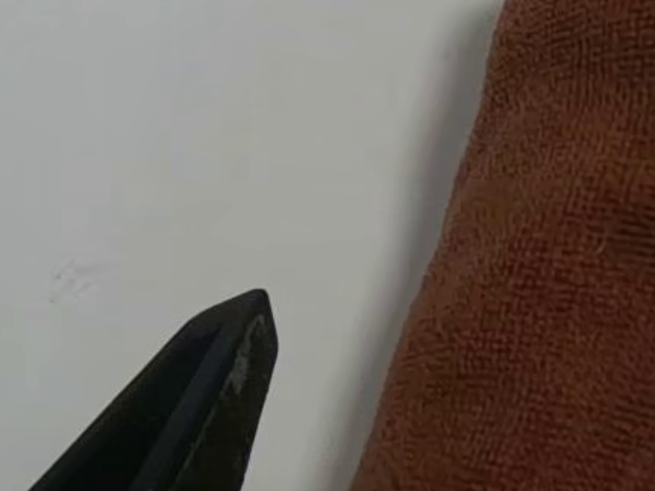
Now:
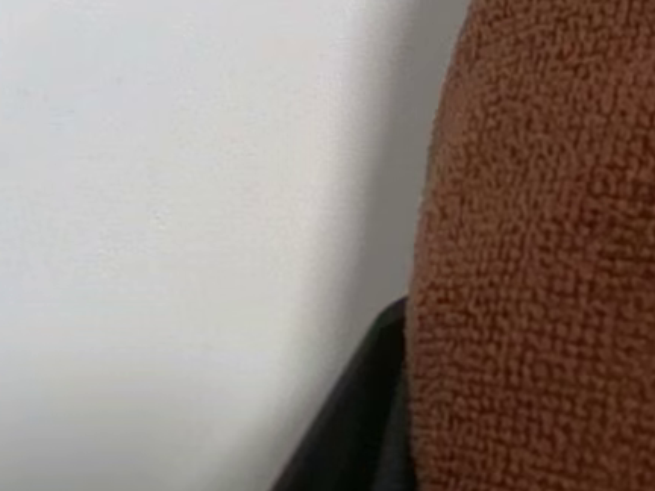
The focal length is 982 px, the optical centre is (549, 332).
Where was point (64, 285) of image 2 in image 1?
hidden
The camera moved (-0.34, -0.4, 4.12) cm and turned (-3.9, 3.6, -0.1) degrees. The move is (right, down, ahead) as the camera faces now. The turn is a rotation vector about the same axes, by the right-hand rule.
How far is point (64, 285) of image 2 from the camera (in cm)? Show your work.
Match in image 1: hidden, so can't triangulate
Depth by eye ≈ 13.5 cm
